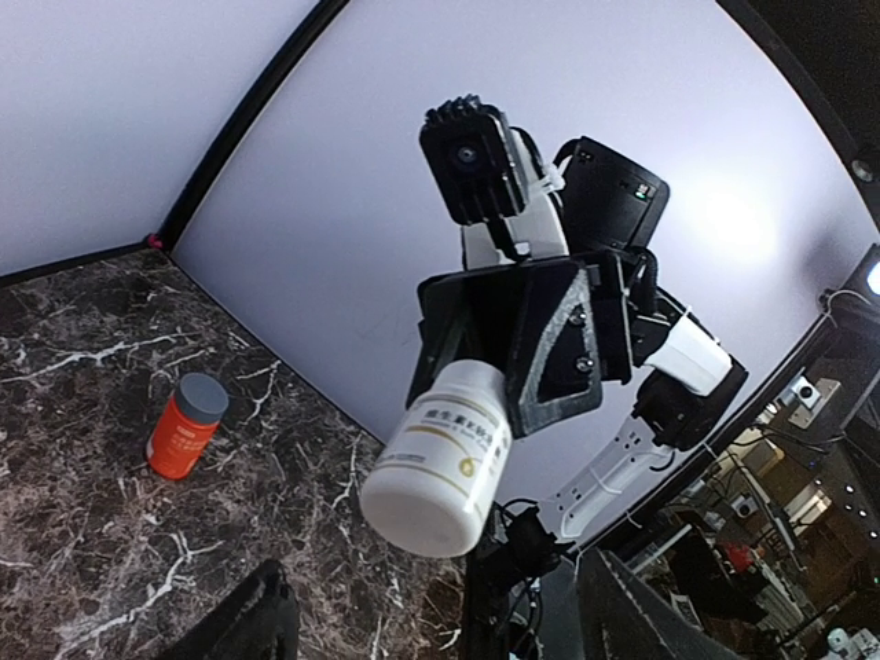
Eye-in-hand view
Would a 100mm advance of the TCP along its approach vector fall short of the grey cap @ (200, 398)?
yes
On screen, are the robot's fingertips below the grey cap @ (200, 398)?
yes
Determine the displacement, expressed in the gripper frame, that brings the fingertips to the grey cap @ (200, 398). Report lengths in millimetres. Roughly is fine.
left: 212mm / down: 127mm / forward: 270mm
